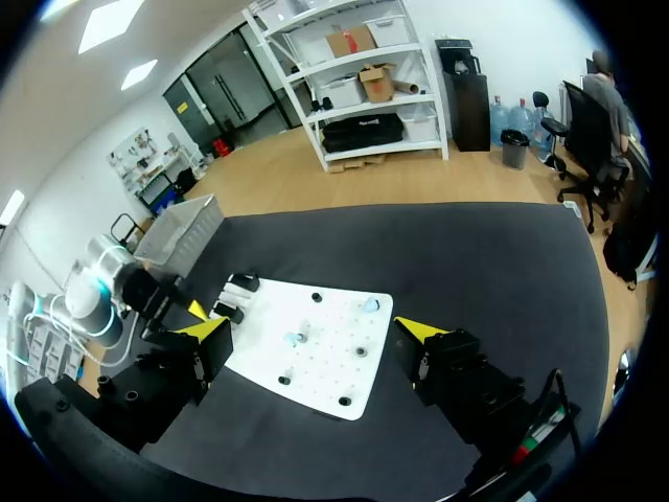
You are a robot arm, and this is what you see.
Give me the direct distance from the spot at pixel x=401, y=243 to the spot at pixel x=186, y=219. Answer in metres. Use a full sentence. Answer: The segment joining the spot at pixel x=401, y=243 and the spot at pixel x=186, y=219 has a length of 0.70 m.
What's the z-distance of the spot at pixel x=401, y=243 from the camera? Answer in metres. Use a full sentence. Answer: The camera is separated from the spot at pixel x=401, y=243 by 0.32 m.
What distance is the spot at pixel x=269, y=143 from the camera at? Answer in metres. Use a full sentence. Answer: The spot at pixel x=269, y=143 has a depth from the camera of 3.41 m.
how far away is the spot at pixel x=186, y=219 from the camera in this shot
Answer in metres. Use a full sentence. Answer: Measured from the camera, the spot at pixel x=186, y=219 is 0.67 m away.
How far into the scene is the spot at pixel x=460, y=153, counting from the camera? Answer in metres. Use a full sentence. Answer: The spot at pixel x=460, y=153 is at a depth of 1.52 m.
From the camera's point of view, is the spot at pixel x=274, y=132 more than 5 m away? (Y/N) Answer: N
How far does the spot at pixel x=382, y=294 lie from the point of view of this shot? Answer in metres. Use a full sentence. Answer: The range from the camera to the spot at pixel x=382, y=294 is 0.27 m.
